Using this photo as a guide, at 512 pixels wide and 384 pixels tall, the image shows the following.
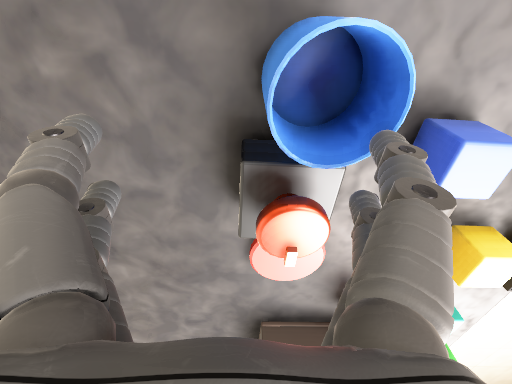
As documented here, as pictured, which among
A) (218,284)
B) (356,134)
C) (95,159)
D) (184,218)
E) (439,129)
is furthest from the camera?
(218,284)

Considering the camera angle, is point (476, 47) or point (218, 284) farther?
point (218, 284)

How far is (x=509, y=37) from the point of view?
18.2 centimetres

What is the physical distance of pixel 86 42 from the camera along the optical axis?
17.7 cm

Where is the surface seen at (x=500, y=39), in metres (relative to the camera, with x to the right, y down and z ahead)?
(0.178, -0.111, 0.182)

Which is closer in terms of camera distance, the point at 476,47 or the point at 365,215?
the point at 365,215

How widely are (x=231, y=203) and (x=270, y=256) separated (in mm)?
85

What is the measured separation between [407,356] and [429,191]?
0.057 meters

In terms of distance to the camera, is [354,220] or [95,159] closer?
[354,220]

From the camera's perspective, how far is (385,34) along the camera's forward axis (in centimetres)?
12.1

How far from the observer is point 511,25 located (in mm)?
177

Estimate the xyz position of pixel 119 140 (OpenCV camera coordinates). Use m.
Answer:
(-0.120, -0.045, 0.220)

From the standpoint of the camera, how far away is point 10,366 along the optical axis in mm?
30

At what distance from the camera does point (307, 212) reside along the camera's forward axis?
166 mm

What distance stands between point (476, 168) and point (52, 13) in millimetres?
318

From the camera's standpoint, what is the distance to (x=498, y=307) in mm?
2078

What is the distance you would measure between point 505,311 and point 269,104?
10.102 ft

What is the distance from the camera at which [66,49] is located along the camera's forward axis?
0.179 m

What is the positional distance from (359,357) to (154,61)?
0.212 meters

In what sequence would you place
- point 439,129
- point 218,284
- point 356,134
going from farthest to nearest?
point 218,284 > point 439,129 > point 356,134

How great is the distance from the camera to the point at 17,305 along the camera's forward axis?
0.043 meters

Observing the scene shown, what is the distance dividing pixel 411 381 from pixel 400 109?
0.147 meters

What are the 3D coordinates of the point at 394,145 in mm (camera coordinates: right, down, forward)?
(59, -20, 107)
